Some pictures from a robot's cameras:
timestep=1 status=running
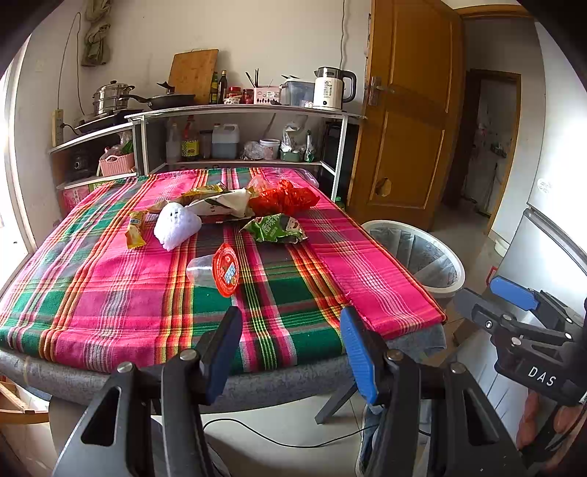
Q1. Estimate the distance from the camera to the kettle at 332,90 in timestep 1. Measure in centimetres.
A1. about 84.8 centimetres

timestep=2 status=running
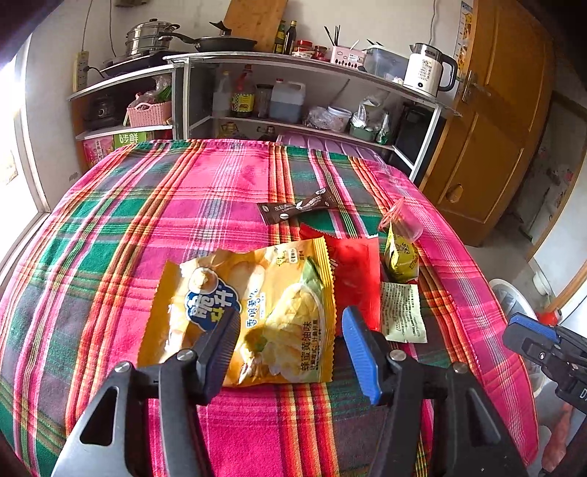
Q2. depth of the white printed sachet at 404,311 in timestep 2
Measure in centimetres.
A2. about 15.5 centimetres

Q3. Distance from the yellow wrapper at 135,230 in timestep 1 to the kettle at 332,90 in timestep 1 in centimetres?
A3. about 103.5 centimetres

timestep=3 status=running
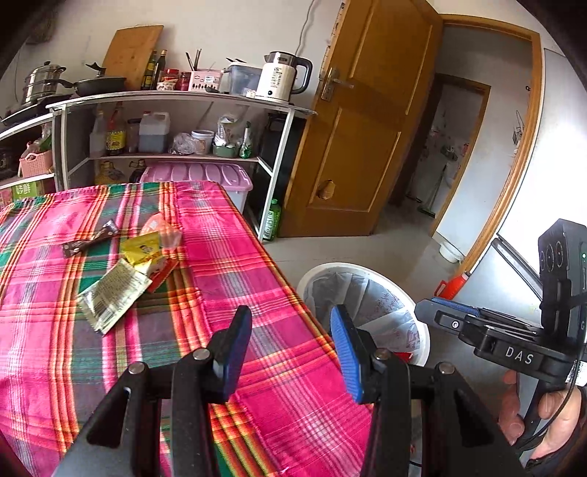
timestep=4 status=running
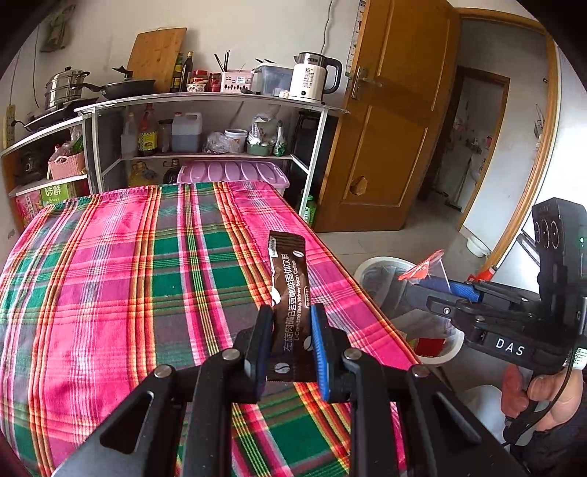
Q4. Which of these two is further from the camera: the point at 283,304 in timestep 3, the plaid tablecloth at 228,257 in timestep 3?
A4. the plaid tablecloth at 228,257 in timestep 3

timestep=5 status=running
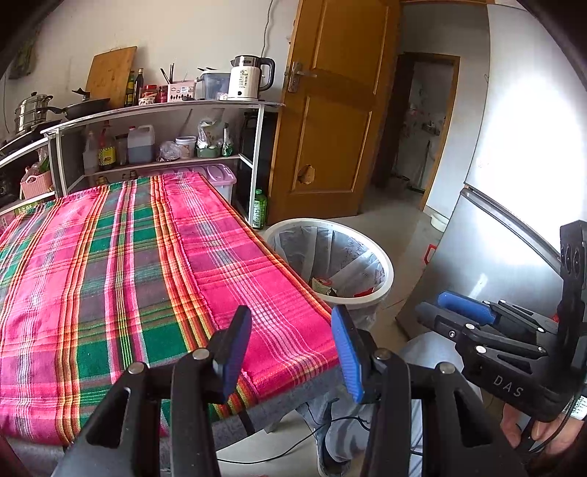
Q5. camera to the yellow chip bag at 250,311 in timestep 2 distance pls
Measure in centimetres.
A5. about 13.7 centimetres

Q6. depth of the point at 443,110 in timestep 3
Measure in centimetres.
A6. about 217.0 centimetres

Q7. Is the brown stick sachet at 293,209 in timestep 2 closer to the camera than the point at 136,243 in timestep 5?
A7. yes

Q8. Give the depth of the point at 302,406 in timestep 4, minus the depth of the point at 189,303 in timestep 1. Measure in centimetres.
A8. -3.3 centimetres

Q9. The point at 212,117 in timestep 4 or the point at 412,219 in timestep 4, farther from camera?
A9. the point at 412,219 in timestep 4

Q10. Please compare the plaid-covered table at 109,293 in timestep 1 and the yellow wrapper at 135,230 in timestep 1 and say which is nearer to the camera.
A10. the plaid-covered table

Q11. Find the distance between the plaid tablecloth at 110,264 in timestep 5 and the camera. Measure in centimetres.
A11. about 21.8 centimetres

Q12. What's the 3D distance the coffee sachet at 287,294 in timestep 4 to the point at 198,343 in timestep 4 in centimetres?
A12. about 12.0 centimetres

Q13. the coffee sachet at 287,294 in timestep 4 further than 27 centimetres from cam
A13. no

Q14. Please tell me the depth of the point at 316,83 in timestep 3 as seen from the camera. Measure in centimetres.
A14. about 88.1 centimetres

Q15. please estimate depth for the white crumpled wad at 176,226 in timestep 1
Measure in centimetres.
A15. about 23.7 centimetres

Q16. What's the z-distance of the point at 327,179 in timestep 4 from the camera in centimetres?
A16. about 114.7 centimetres

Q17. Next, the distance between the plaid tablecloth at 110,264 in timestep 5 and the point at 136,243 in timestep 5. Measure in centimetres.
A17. about 5.4 centimetres

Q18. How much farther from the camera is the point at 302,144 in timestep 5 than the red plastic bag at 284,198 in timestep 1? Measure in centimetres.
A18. 85.3 centimetres

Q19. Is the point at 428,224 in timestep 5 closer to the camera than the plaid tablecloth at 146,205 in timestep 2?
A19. no

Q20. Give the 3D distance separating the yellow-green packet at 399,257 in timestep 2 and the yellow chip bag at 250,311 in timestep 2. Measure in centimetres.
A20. about 12.7 centimetres

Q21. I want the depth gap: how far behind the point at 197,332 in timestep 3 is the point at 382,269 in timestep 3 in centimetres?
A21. about 117.3 centimetres

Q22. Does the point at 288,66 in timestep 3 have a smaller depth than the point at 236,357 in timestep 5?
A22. no

